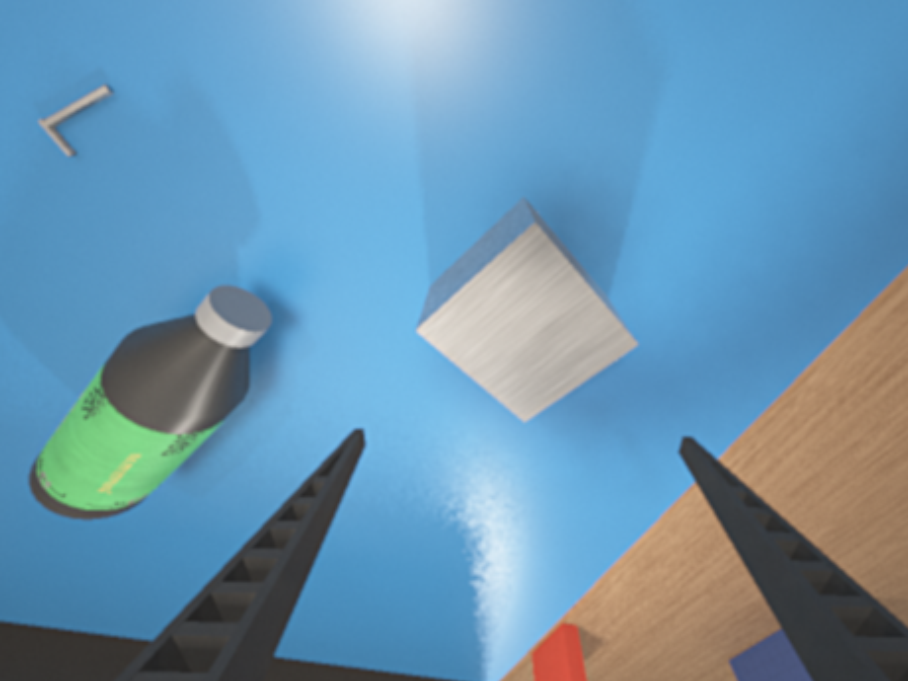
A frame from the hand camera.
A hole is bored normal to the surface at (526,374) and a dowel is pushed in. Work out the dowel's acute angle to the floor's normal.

0°

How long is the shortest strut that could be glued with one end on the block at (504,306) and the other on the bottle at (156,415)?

82 mm

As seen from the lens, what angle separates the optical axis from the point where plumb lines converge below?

31°

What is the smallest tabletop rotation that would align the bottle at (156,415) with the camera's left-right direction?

45°

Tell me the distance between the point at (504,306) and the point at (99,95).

203 mm

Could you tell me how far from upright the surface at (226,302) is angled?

0°

